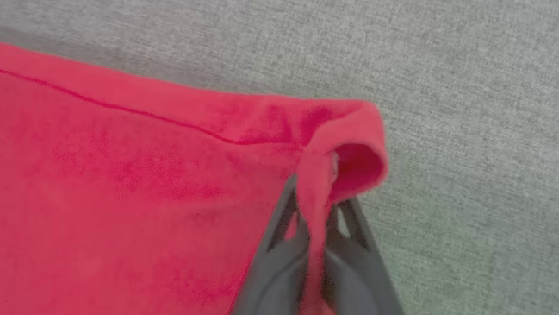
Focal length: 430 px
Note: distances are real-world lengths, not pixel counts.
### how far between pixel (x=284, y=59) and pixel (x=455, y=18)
I get 7 centimeters.

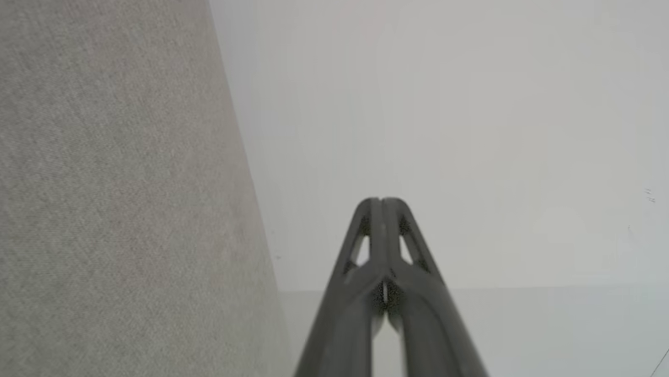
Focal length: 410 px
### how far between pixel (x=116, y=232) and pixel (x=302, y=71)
I get 38 centimeters.

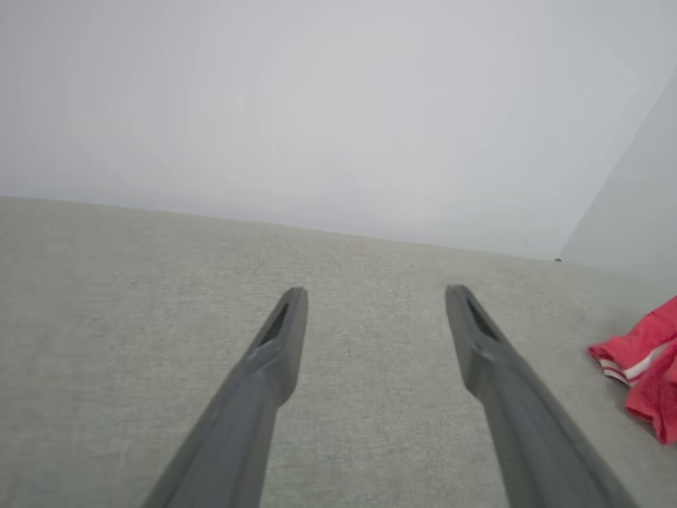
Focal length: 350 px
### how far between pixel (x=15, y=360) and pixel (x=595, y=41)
I get 73 centimeters.

